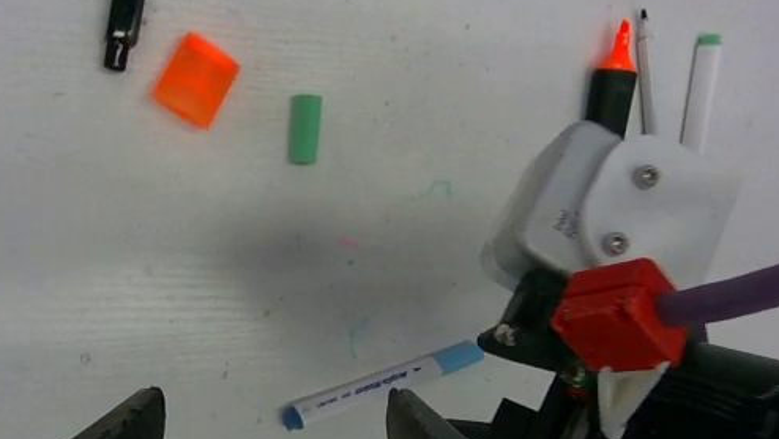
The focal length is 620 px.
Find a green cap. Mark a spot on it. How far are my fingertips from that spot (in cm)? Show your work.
Where the fingertips would meet: at (283, 402), depth ≈ 14.8 cm
Green cap: at (305, 106), depth ≈ 28.0 cm
Ahead = object depth - fingertip depth = 28.0 - 14.8 = 13.2 cm
Right of the fingertips ≈ 0.3 cm
Down from the fingertips ≈ -11.3 cm
Straight-line distance = √(ahead² + right² + down²) = √(13.2² + 0.3² + (-11.3)²) = 17.4 cm
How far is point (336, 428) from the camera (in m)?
0.334
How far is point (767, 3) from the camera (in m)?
0.404
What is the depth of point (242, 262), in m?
0.291
